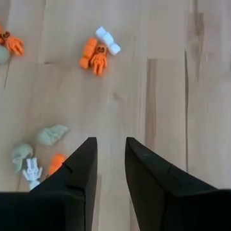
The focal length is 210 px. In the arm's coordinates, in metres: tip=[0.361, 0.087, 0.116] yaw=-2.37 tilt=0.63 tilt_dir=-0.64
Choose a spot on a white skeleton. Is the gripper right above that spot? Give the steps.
White skeleton: pixel (31, 172)
Where the gripper would land: (117, 159)
Gap right in the image ~ -0.087 m
Gap up in the image ~ -0.014 m
Image right, in the arm's axes = (cos(yaw), sin(yaw)) = (cos(-2.37), sin(-2.37)) = (-0.717, -0.697)
Image up, in the arm's axes = (-sin(yaw), cos(yaw)) = (0.697, -0.717)
Move = gap right * image right + gap up * image up = -0.087 * (-0.717, -0.697) + (-0.014) * (0.697, -0.717) = (0.053, 0.071) m
Goal = tip + move = (0.361, 0.087) + (0.053, 0.071) = (0.414, 0.158) m
Distance to move = sqrt(0.053**2 + 0.071**2) = 0.089 m
Lined up (within 0.02 m)? 0.089 >= 0.02, so no
